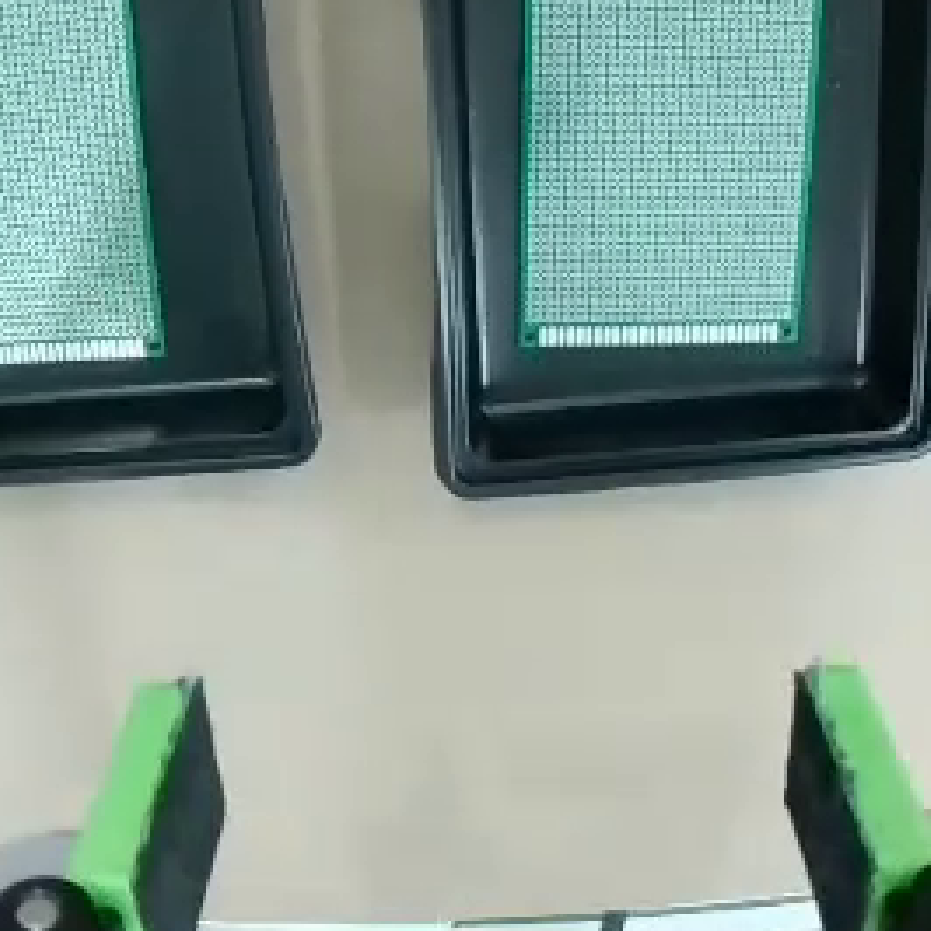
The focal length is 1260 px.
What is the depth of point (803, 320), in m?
0.350
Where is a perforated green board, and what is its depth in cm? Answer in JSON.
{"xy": [670, 15], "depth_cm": 32.1}
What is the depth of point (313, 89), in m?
0.321
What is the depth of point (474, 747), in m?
0.393
